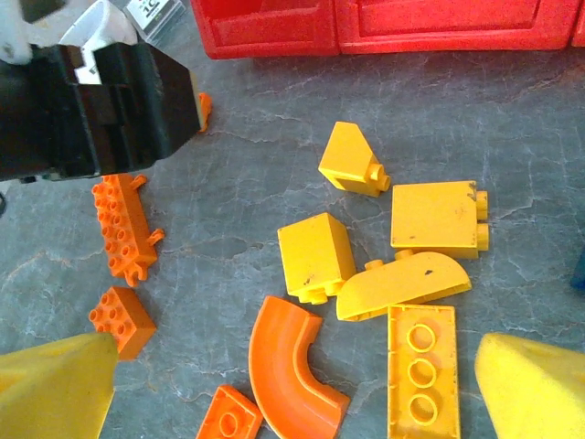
Input: Seen from the camera, does reaching the orange arch from its right put the hand between the orange brick at (121, 315) and the orange arch?
Output: no
Input: If I drag the orange arch straight away from the orange brick at (121, 315), which way does it move in the image, right or left?
Output: right
Input: Which way, left or right, should you tell someone standing in front of the camera and facing it to turn so the yellow cube at (435, 215) is straight ahead?
Output: left
Input: Of the statements the orange brick at (121, 315) is nearer or the yellow cube at (435, 215) is nearer, regarding closeness to the lens, which one is an error?
Output: the orange brick is nearer
Input: If a plan requires the yellow cube at (435, 215) to be left of the gripper in the camera view, is that requirement met?
Output: no
Input: If the yellow cube at (435, 215) is ranked as less distant from the camera than the orange brick at (121, 315), is that ranking correct or wrong?
Output: correct
